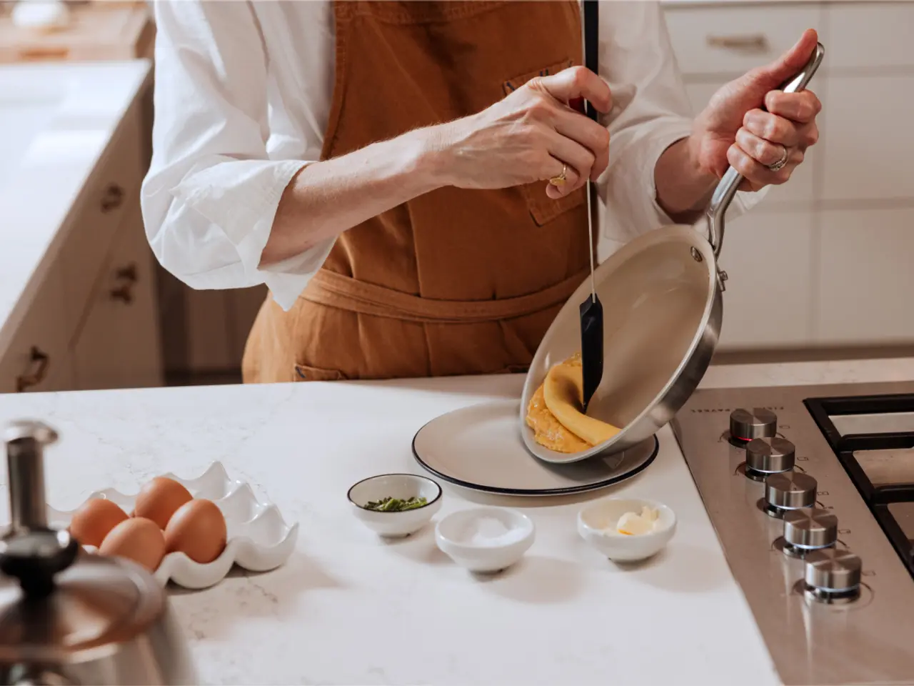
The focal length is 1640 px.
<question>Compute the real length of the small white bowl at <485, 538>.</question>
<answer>0.08 meters</answer>
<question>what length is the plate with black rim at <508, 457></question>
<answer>0.22 meters</answer>
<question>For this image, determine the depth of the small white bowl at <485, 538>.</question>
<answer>1.37 meters</answer>
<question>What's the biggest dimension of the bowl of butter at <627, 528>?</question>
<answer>0.08 meters</answer>
